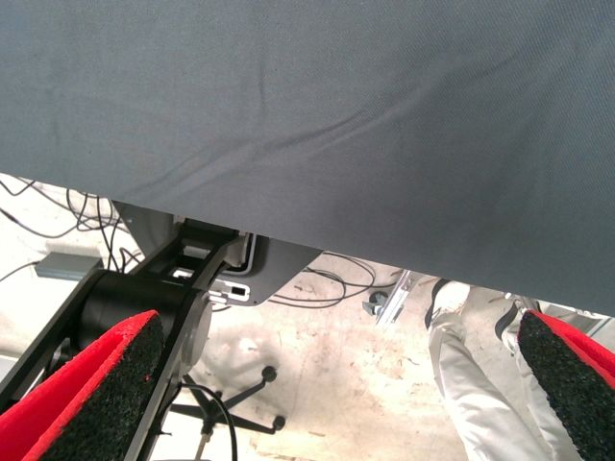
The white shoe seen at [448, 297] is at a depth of 1.366 m.
